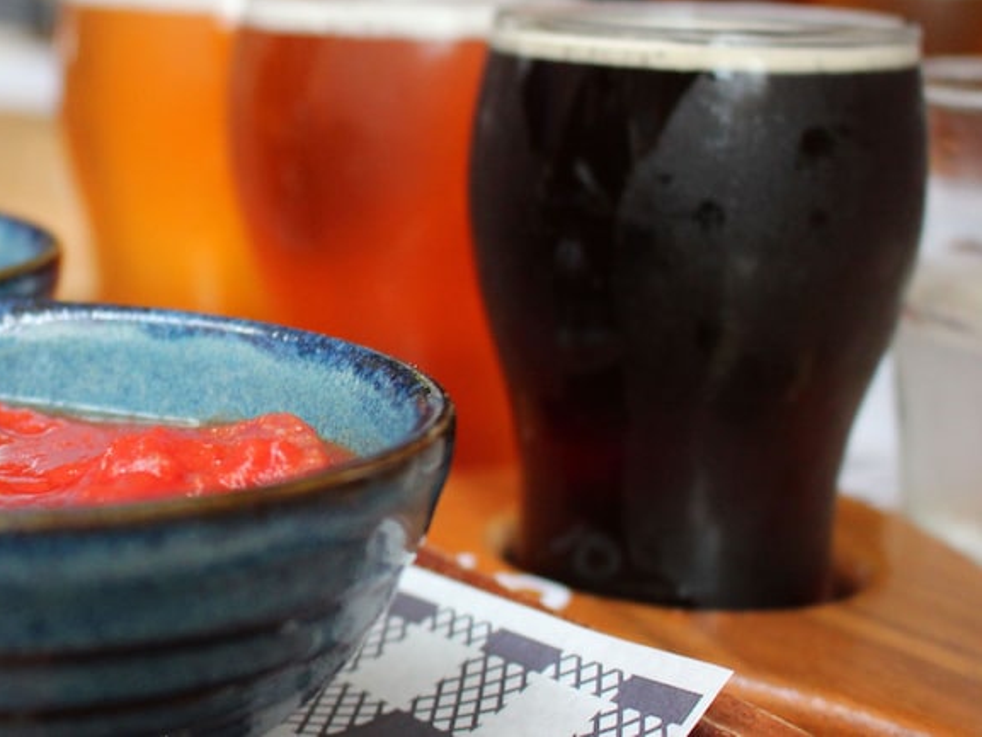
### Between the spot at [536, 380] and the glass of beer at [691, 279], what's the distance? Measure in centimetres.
3.4 cm.

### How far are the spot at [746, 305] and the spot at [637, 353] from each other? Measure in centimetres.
1.8 cm.

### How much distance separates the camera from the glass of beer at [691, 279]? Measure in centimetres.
38.9 cm.

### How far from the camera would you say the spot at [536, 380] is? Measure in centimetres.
41.2 cm.

